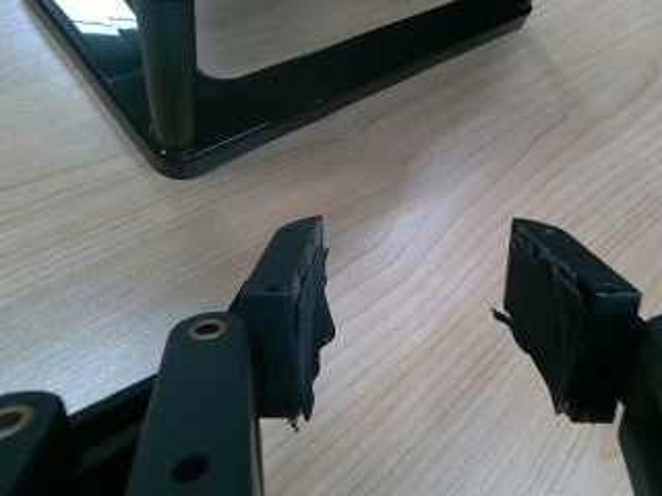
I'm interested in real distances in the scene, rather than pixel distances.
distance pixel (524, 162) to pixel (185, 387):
23 centimetres.
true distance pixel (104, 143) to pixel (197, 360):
15 centimetres.
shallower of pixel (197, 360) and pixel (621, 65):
Pixel (197, 360).
